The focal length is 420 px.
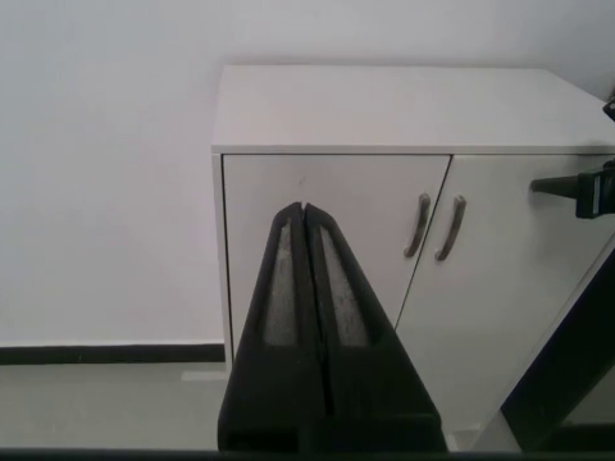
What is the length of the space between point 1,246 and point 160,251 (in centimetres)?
29.5

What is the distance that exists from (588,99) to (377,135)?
1.066 ft

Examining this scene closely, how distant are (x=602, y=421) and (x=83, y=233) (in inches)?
40.71

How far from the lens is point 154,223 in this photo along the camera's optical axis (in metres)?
0.75

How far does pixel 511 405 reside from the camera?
93.7 centimetres

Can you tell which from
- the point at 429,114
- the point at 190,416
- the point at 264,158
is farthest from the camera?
the point at 190,416

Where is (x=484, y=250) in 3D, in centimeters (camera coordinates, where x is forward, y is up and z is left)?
(52.4, -2.4, -21.0)

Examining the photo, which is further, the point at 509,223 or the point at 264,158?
the point at 509,223

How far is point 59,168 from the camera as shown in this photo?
0.66 meters

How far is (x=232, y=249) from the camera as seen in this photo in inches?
18.23

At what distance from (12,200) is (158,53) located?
1.230 ft

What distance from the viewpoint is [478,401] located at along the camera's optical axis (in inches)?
30.12

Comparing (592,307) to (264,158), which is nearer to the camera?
(264,158)

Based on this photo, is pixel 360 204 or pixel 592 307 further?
pixel 592 307

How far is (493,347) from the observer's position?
2.154ft

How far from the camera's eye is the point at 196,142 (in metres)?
0.67

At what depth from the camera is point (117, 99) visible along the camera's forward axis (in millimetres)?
608

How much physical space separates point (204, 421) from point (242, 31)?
0.78 metres

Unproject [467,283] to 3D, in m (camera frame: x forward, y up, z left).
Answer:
(0.559, -0.068, -0.202)

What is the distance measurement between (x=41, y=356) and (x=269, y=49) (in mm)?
862

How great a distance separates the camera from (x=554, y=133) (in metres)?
0.47

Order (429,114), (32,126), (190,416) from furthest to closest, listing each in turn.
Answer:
(190,416) → (32,126) → (429,114)

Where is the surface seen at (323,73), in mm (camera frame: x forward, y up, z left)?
(578, 212, -20)
